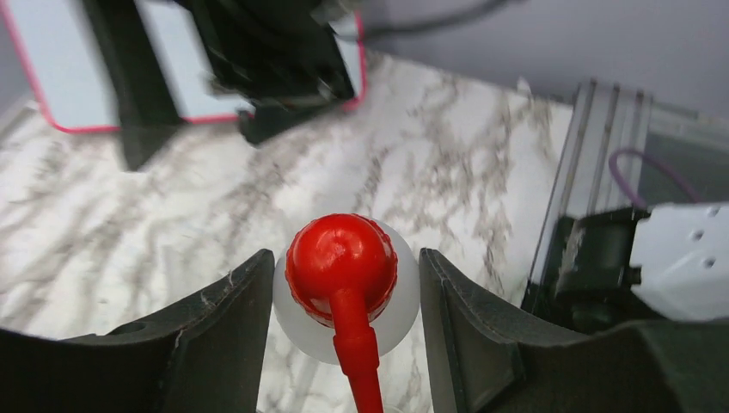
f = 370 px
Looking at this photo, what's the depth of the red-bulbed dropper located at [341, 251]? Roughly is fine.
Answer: 99 mm
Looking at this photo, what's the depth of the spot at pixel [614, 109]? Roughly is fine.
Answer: 484 mm
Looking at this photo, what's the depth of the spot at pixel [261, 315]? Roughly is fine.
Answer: 118 mm
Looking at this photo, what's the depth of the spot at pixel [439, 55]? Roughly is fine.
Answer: 548 mm
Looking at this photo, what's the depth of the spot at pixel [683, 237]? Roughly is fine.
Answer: 226 mm
